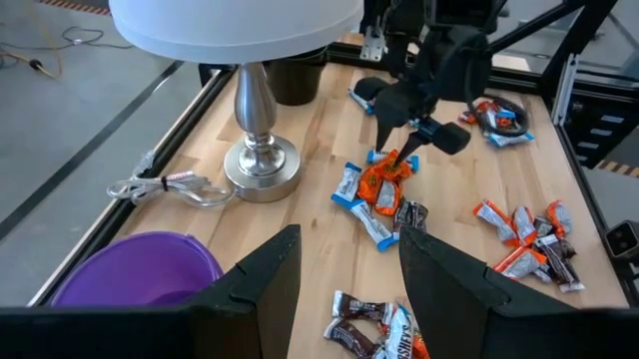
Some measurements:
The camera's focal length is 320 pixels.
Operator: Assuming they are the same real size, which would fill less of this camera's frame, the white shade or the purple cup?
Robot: The purple cup.
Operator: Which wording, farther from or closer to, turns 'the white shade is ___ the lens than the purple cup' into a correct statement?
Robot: Closer to.
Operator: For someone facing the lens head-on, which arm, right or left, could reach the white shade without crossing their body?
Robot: Right.
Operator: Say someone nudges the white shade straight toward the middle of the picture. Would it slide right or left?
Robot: Right.
